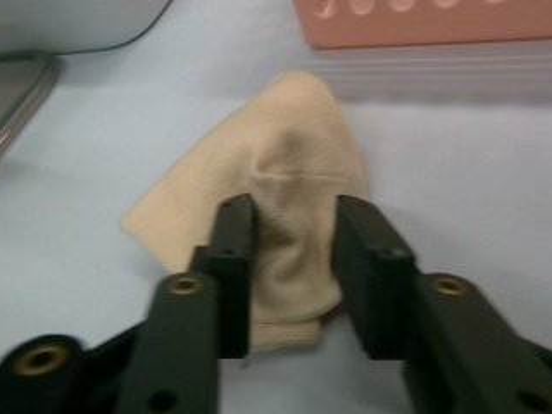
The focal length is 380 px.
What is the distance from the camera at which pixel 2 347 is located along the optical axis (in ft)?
0.440

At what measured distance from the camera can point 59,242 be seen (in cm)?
15.5

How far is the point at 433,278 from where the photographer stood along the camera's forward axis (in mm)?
71

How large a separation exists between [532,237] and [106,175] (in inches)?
6.43

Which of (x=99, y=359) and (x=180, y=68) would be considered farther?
(x=180, y=68)

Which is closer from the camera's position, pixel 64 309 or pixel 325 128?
pixel 325 128

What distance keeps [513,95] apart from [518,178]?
0.034 m

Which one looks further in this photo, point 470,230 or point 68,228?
point 68,228

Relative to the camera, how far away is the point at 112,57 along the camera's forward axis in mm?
228

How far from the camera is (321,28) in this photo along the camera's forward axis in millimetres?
159

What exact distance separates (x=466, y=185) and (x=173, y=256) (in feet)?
0.292

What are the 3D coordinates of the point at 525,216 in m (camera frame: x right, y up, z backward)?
(0.069, -0.003, -0.105)

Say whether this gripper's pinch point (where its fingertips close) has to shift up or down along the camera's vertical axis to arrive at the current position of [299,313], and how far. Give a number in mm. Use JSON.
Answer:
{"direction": "down", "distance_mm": 19}

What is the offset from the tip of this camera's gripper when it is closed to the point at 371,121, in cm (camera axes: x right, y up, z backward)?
(3.0, 3.8, -2.7)

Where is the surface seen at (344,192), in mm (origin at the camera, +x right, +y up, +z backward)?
(18, 4, -100)

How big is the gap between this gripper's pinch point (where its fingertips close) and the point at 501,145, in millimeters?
70

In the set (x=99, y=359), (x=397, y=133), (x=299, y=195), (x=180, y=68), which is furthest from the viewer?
(x=180, y=68)

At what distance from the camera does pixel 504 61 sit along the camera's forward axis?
136 mm

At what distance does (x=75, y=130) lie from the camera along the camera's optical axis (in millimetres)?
197

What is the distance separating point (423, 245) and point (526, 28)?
0.292 feet

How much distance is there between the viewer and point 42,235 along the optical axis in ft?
0.528

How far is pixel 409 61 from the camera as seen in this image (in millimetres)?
151

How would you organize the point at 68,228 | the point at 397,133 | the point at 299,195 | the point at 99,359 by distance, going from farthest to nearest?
the point at 68,228 → the point at 397,133 → the point at 299,195 → the point at 99,359

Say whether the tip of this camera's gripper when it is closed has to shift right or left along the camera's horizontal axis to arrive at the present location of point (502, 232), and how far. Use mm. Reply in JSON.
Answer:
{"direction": "right", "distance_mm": 57}

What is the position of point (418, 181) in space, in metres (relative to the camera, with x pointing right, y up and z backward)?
(0.045, 0.008, -0.121)

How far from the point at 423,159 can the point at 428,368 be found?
7.8 centimetres

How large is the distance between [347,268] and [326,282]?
1.1cm
